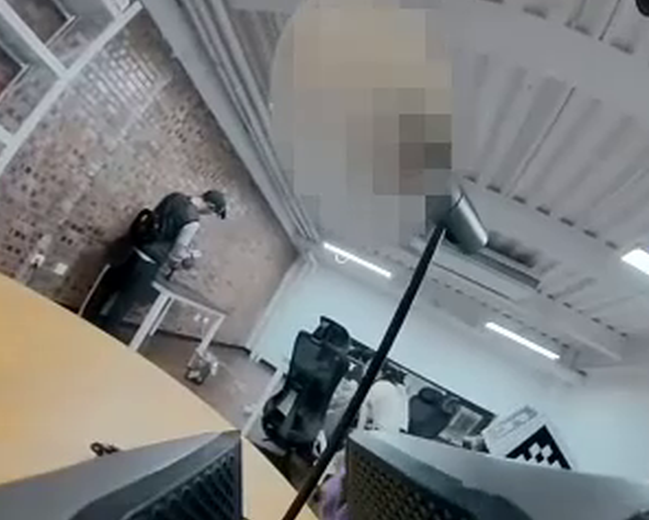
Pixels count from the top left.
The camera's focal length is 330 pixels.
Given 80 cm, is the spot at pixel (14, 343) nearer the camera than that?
yes
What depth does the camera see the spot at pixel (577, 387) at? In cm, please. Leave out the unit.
403
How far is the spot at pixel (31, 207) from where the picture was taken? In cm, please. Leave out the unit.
177
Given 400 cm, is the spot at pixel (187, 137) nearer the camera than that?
yes
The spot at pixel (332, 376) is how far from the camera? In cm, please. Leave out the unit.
186
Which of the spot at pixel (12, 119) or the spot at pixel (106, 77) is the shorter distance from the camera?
spot at pixel (12, 119)
